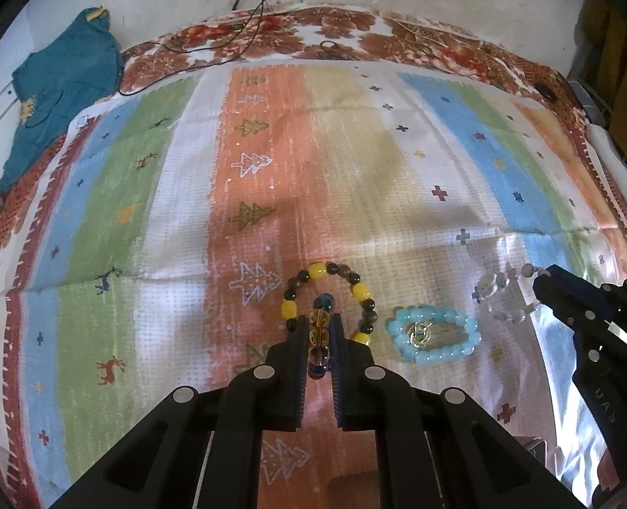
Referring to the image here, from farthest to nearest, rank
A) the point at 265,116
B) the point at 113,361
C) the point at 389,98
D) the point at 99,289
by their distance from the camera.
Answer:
1. the point at 389,98
2. the point at 265,116
3. the point at 99,289
4. the point at 113,361

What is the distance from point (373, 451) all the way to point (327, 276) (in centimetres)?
14.1

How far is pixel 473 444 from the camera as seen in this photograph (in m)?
0.039

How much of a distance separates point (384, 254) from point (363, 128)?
17.7 centimetres

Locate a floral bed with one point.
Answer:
[314,33]

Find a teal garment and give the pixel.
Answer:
(61, 84)

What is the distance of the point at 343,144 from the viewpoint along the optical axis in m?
0.275

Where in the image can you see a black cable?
(243, 22)

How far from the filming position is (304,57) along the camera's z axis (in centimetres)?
41.6

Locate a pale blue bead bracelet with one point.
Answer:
[434,335]

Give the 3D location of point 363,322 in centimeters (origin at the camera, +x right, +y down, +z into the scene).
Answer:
(3.7, 5.1, 18.7)

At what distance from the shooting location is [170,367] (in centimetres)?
16.0

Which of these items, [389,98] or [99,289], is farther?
[389,98]

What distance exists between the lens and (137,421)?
0.134m

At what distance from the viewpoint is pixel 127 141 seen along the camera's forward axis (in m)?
0.284

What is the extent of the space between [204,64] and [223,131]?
308 millimetres

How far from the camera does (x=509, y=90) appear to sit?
459 millimetres

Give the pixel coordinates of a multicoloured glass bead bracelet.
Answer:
(319, 341)

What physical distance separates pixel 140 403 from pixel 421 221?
28.8 cm

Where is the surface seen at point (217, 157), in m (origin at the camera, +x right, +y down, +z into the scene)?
(-0.107, -0.108, 0.260)

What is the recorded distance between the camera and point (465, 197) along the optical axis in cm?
24.4

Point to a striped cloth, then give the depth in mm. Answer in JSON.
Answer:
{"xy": [356, 172], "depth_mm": 254}

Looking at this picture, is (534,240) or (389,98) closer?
(534,240)
